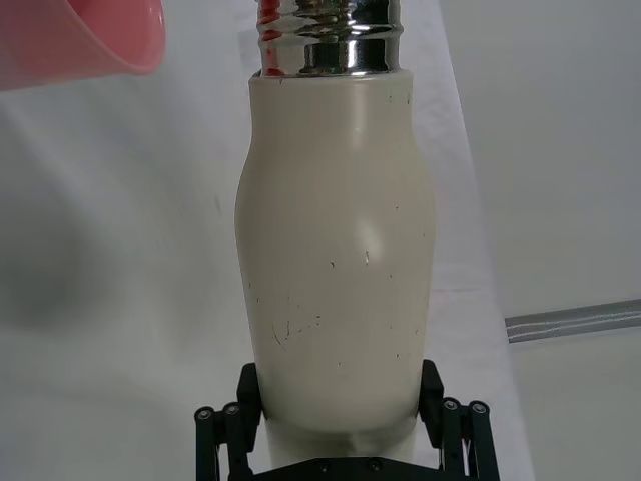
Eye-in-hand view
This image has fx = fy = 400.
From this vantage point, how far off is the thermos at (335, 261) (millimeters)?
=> 109 mm
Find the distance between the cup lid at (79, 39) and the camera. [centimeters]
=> 9.9 cm
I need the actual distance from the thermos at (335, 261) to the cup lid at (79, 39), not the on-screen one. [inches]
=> 3.4 in
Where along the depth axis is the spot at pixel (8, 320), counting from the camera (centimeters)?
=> 15.6 cm
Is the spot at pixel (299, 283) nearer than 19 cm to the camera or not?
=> Yes
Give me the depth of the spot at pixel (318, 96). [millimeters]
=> 98 mm
